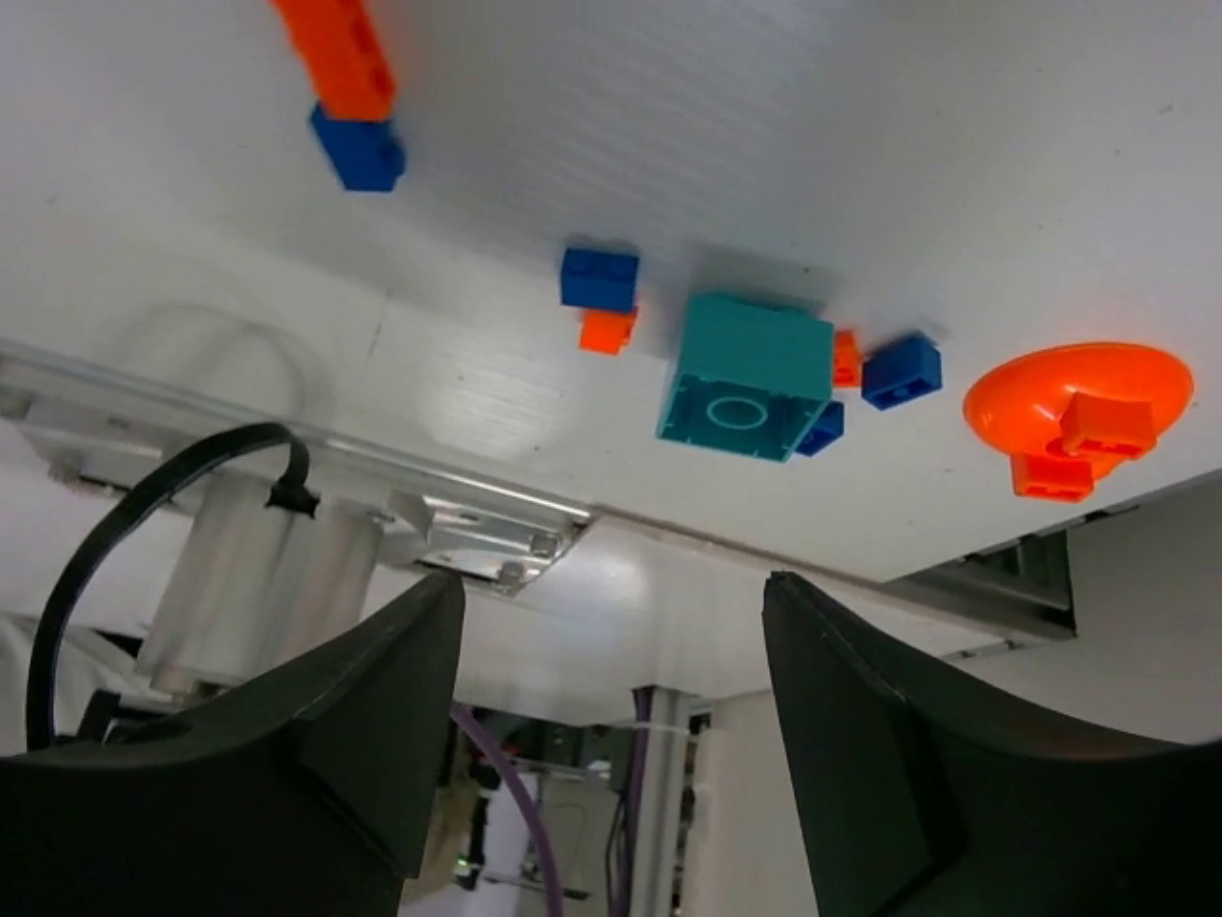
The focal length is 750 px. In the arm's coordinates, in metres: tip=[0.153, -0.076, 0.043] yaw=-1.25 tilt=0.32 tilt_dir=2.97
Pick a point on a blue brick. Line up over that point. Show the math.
Blue brick: pixel (367, 153)
Going straight down, the gripper lands at: (652, 323)
Error right in the image ≈ -0.051 m
Error up in the image ≈ 0.049 m
Image right, in the arm's axes = (cos(yaw), sin(yaw)) = (cos(-1.25), sin(-1.25)) = (0.315, -0.949)
Image up, in the arm's axes = (-sin(yaw), cos(yaw)) = (0.949, 0.315)
Move = error right × image right + error up × image up = -0.051 × (0.315, -0.949) + 0.049 × (0.949, 0.315) = (0.030, 0.064) m
New position = tip + move = (0.153, -0.076) + (0.030, 0.064) = (0.183, -0.012) m
Length of the move = √(0.030² + 0.064²) = 0.071 m
Lined up already (within 0.02 m)? 0.071 ≥ 0.02, so no
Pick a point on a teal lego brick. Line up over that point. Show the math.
Teal lego brick: pixel (753, 373)
Going straight down, the gripper lands at: (652, 323)
Error right in the image ≈ 0.022 m
Error up in the image ≈ 0.017 m (as if seen from straight overhead; perspective puts the point's pixel below the landing spot)
Image right, in the arm's axes = (cos(yaw), sin(yaw)) = (cos(-1.25), sin(-1.25)) = (0.315, -0.949)
Image up, in the arm's axes = (-sin(yaw), cos(yaw)) = (0.949, 0.315)
Move = error right × image right + error up × image up = 0.022 × (0.315, -0.949) + 0.017 × (0.949, 0.315) = (0.023, -0.016) m
New position = tip + move = (0.153, -0.076) + (0.023, -0.016) = (0.176, -0.092) m
Length of the move = √(0.023² + (-0.016)²) = 0.028 m
Lined up already (within 0.02 m)? 0.028 ≥ 0.02, so no
